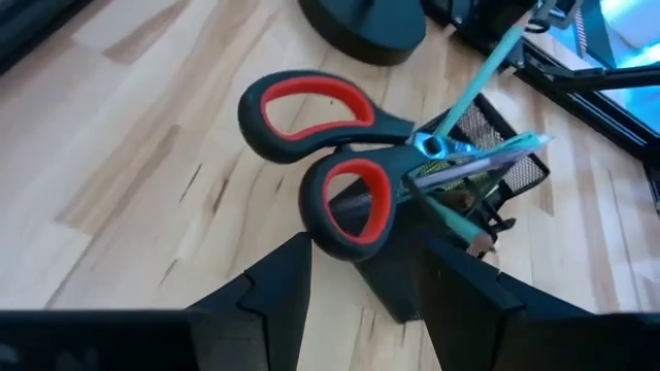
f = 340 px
The left/right displacement of the scissors relative to the tool tip is 0.02 meters to the right.
The distance from the camera to the scissors is 0.16 meters.
To line up on the scissors, the camera view shows the gripper should go up.
